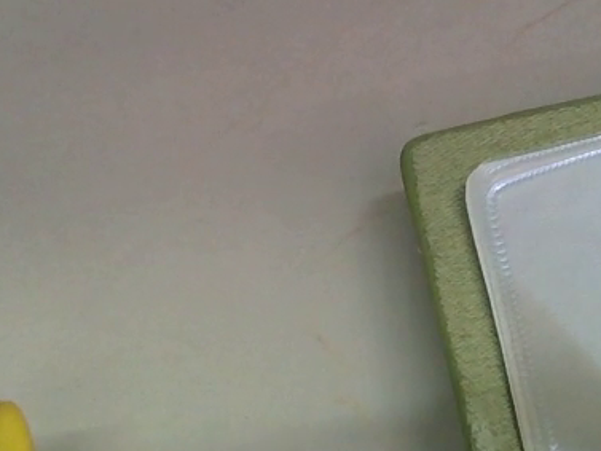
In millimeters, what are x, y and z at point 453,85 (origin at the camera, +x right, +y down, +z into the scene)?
(27, -25, 110)

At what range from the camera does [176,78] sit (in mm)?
113

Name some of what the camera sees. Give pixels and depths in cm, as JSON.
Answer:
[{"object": "table", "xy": [141, 58], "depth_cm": 11.3}]

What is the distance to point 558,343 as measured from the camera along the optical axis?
0.366 feet

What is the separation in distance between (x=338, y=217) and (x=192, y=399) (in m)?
0.042

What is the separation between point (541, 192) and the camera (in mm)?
110

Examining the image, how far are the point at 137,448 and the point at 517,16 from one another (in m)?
0.104

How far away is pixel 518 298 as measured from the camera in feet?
0.366

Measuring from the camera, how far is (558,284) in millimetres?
111

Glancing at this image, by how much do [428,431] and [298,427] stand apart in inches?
0.92

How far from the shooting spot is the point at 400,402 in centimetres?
11.4

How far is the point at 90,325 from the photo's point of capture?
0.117 metres

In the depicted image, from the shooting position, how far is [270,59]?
0.112 meters

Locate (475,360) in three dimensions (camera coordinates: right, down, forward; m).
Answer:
(0.032, 0.024, 0.112)

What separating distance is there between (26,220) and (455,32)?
0.085 metres
